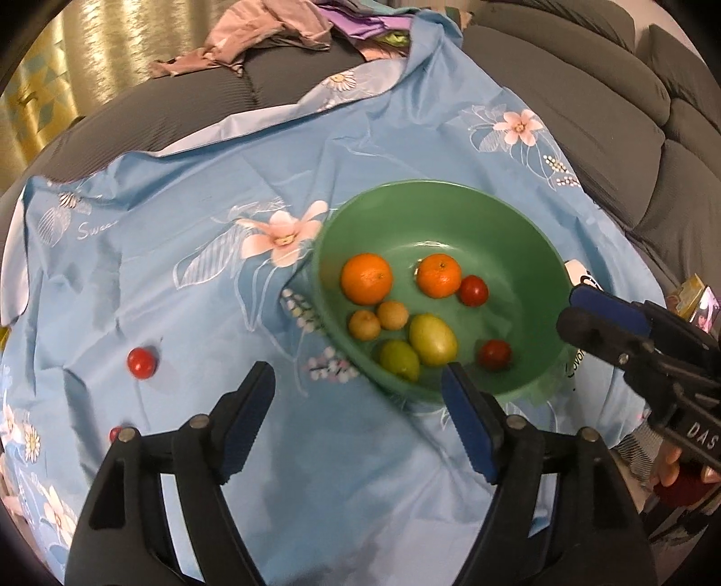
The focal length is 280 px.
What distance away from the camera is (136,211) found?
0.34 m

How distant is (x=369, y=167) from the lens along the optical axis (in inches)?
15.17

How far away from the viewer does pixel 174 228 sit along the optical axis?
1.003ft

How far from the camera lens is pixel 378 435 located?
0.17 meters

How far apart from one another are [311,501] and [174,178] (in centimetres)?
51.7

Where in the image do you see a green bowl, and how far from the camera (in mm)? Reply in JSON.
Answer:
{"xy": [517, 216], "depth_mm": 222}

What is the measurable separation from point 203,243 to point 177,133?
10.76 inches

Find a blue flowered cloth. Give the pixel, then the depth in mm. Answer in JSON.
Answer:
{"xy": [180, 252], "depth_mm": 275}

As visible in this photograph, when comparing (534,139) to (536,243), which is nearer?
(536,243)

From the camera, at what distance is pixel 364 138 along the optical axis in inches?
16.66

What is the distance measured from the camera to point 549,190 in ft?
1.27

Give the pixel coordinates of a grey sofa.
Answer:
(631, 112)

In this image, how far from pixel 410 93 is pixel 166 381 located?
67.1cm

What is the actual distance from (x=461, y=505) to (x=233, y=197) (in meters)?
0.42

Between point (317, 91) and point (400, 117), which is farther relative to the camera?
point (400, 117)

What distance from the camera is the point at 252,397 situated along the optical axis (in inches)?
3.36

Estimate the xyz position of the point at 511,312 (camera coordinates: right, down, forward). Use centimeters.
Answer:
(14.5, 1.7, 23.9)

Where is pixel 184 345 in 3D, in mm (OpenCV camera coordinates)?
(-169, 48, 222)

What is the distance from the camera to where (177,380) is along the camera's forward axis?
203 millimetres

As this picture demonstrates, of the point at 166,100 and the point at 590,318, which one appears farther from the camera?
the point at 166,100
